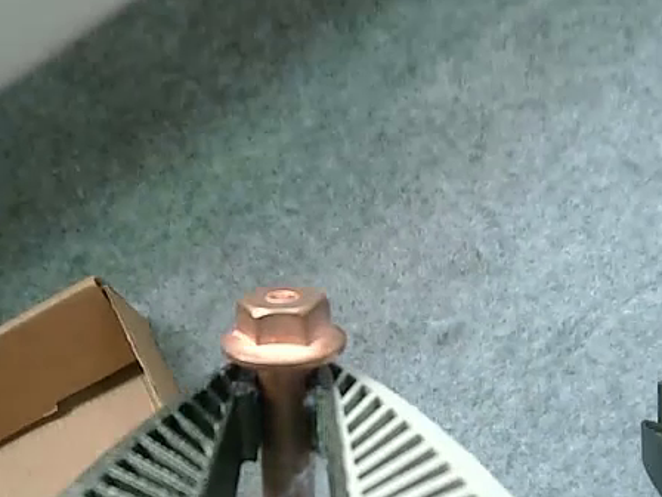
From where the camera stands, is the copper-coloured hex-head bolt near <285, 337> or point <472, 309> closer?
copper-coloured hex-head bolt near <285, 337>
what depth is the open brown cardboard box near <8, 394> at
I need it in cm. No need to be exact. Just the number.
29
How far away does point <52, 105> sit from the point where this was shot? I need it in cm. No need to be exact. Just the number.
37
Estimate the camera's range to point <579, 18>. I need it in cm. No need to be exact. Just the number.
38
Point <429, 145>: less than 60 cm from camera?
Yes
Is it more than 30 cm from the camera to point <181, 101>?
Yes
Could you work out the distance between the copper-coloured hex-head bolt near <285, 337> and the open brown cardboard box near <8, 394>? I need it in cm. No need to be exact. Just the number.
22
